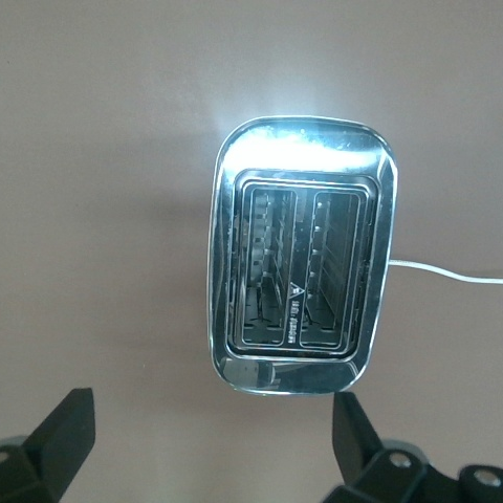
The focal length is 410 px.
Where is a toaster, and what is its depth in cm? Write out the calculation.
Pixel: (300, 267)
Opposite edges: (289, 393), (310, 117)
Span in the image = √((310 - 289)² + (393 - 117)²) = 277 px
Real span ≈ 24.3 cm
Depth = focal length × real span / span in the image = 410 × 24.3 / 277 = 36.0 cm
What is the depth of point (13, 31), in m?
0.466
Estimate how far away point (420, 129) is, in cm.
49.3
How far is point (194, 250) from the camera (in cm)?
53.0
